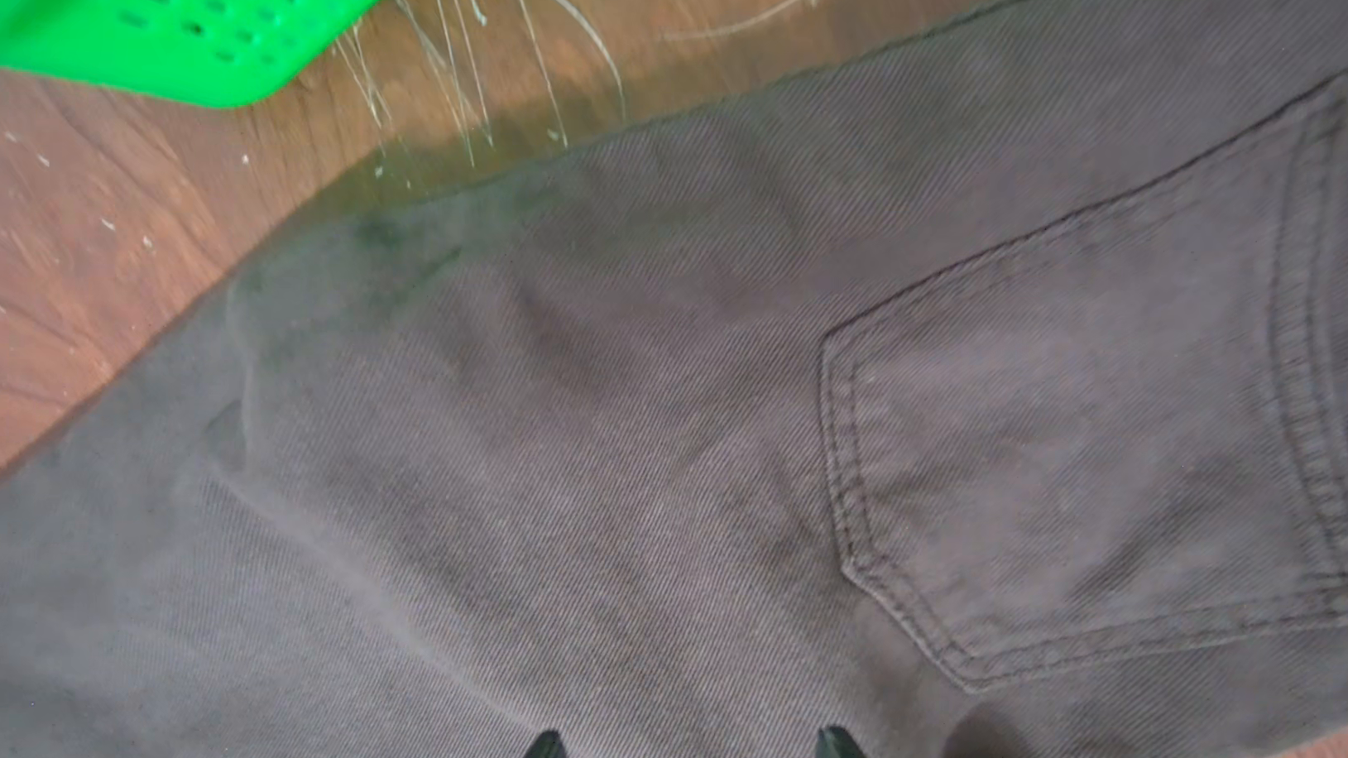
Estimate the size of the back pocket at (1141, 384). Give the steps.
Actual size: about 13.4 cm
Opposite edges: (824, 440), (1324, 352)
Size in the image = sqrt((1324 - 824)^2 + (440 - 352)^2) = 508 px
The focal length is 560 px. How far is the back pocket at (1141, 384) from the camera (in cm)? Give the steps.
Depth = focal length * actual size / size in the image = 560 * 13.4 / 508 = 14.8 cm
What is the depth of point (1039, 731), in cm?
17.3
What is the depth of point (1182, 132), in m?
0.14
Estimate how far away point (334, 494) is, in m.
0.17
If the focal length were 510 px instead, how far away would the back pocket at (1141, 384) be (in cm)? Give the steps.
Depth = focal length * actual size / size in the image = 510 * 13.4 / 508 = 13.5 cm
